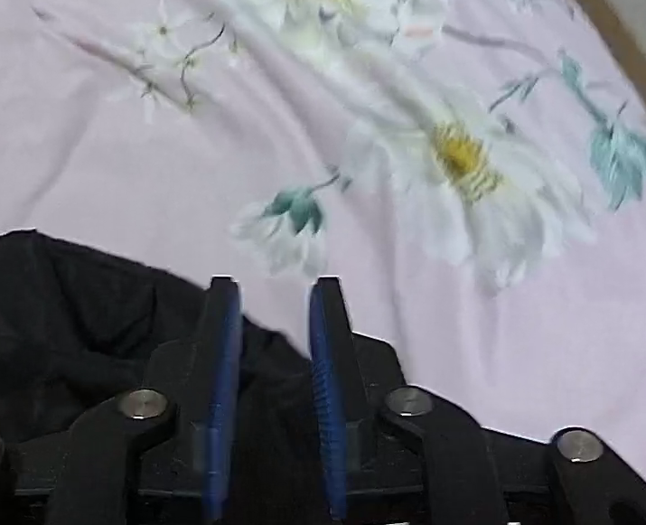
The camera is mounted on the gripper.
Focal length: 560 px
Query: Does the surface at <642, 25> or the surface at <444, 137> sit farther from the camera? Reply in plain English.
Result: My answer is the surface at <642, 25>.
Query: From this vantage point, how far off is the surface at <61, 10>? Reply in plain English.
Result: It's roughly 0.377 meters from the lens.
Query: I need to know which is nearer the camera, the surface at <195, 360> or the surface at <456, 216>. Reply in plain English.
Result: It looks like the surface at <195, 360> is nearer.
